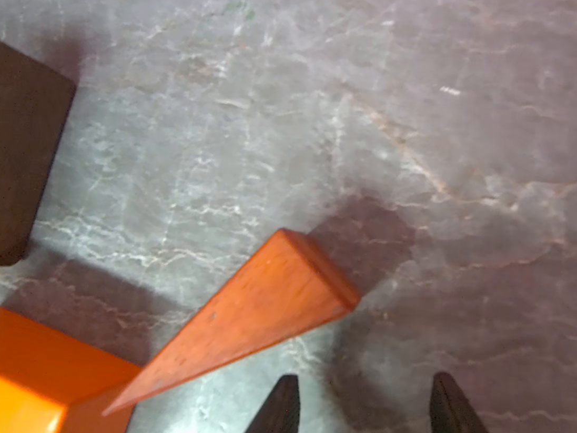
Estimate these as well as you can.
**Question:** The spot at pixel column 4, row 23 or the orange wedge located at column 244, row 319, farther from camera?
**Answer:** I'd go with the spot at pixel column 4, row 23.

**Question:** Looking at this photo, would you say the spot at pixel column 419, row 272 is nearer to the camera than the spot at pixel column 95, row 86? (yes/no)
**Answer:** Yes.

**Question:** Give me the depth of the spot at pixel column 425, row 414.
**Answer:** Estimated at 102 millimetres.

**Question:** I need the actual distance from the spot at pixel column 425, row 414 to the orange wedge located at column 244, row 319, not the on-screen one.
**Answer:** 61 millimetres

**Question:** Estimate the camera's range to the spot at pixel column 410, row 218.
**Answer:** It's roughly 109 millimetres from the lens.

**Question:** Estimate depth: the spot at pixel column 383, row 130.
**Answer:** Estimated at 114 millimetres.

